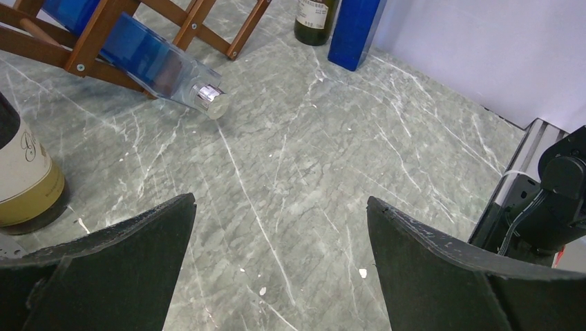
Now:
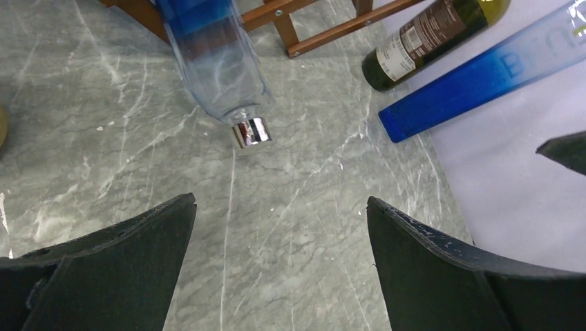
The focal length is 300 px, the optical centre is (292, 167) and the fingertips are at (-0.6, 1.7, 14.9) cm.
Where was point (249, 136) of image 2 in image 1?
[207, 99]
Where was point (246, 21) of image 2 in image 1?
[176, 44]
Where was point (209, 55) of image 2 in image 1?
[152, 62]
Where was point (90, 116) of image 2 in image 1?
[112, 155]
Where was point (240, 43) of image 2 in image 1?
[166, 45]
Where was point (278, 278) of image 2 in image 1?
[300, 197]
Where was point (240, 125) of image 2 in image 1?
[197, 95]
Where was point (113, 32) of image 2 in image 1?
[103, 105]
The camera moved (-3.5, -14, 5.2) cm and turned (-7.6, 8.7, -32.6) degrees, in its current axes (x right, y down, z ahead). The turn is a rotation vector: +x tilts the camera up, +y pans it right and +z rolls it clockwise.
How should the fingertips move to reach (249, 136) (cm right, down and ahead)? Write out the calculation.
In image 1: (207, 99)
Lens distortion: small
With the camera's turn undone = (207, 99) rotated by (7.6, -8.7, 32.6) degrees = (220, 1)
Shift in y = 1 - 136 = -135 px
Pixels from centre = 1 - 167 = -166 px
Depth = (focal length * move down - pixels from centre * move ahead) / shift = (300 * (-14) - (-166) * 5.2) / (-135) = (-4200 - (-863.2)) / (-135) = -3336.8 / (-135) = 24.7 cm
Right of the camera = (x - centre x) * depth / focal length = (249 - 292) * 24.7 / 300 = -3.5 cm
Down from the camera = (y - centre y) * depth / focal length = (136 - 167) * 24.7 / 300 = -2.6 cm
Offset = (right, down, depth) - fingertips = (-3.5, -2.6, 24.7) - (-0.6, 1.7, 14.9) = (-2.9, -4.3, 9.8) cm
Would closing now pinch that exact spot? no
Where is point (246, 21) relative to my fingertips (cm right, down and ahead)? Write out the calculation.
In image 1: (176, 44)
Lens distortion: small
With the camera's turn undone = (176, 44) rotated by (7.6, -8.7, 32.6) degrees = (222, -77)
Shift in y = -77 - 21 = -98 px
Pixels from centre = -77 - 167 = -244 px
Depth = (focal length * move down - pixels from centre * move ahead) / shift = (300 * (-14) - (-244) * 5.2) / (-98) = (-4200 - (-1268.8)) / (-98) = -2931.2 / (-98) = 29.9 cm
Right of the camera ≈ -4.6 cm
Down from the camera ≈ -14.8 cm
Offset = (right, down, depth) - fingertips = (-4.6, -14.8, 29.9) - (-0.6, 1.7, 14.9) = (-4.0, -16.5, 15.0) cm
Would closing now pinch that exact spot? no
